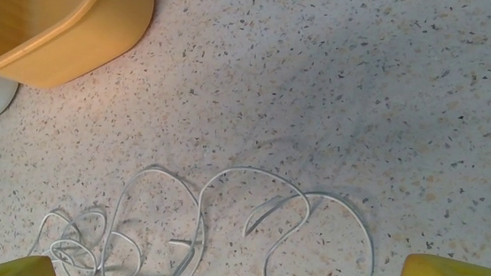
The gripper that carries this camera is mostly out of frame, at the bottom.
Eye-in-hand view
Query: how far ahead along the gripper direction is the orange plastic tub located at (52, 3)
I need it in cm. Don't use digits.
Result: Twenty-nine centimetres
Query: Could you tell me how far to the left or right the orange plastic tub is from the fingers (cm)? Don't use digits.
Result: Left sixteen centimetres
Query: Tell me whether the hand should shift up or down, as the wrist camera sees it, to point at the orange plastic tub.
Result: Up
